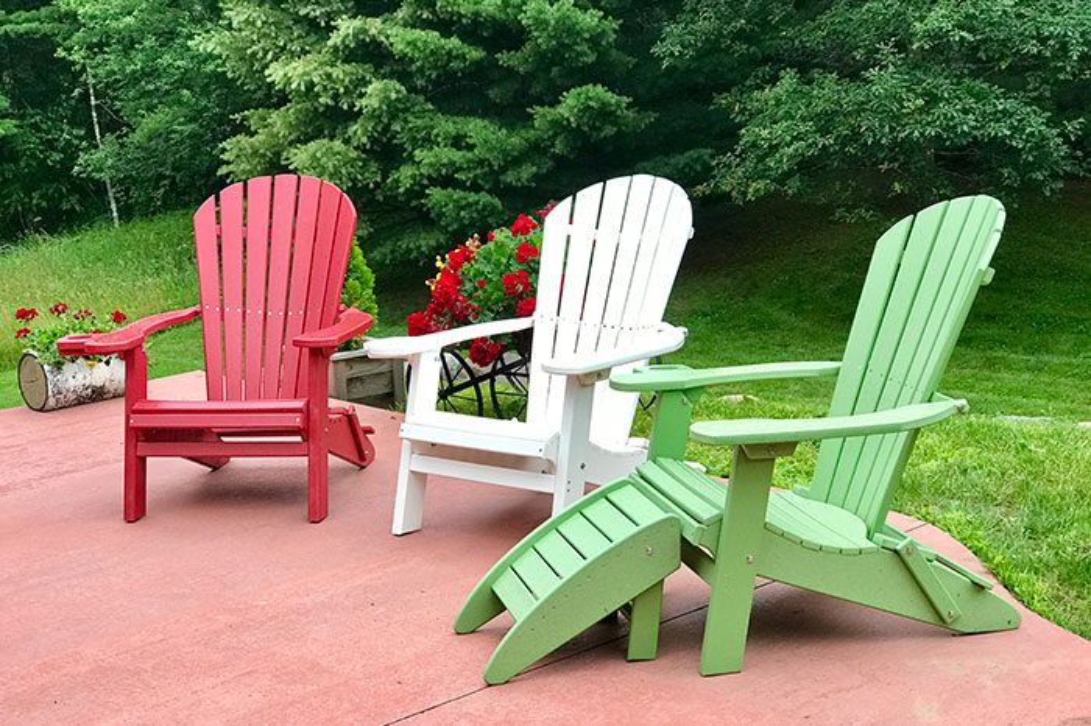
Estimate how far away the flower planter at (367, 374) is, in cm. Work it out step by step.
Edge pixels: (329, 378), (405, 378)
Physical span ≈ 33.0 cm
Apparent span = 405 − 329 = 76 px
Focal length ≈ 1230 px
Depth = focal length × physical span / apparent span = 1230 × 33.0 / 76 = 534.1 cm
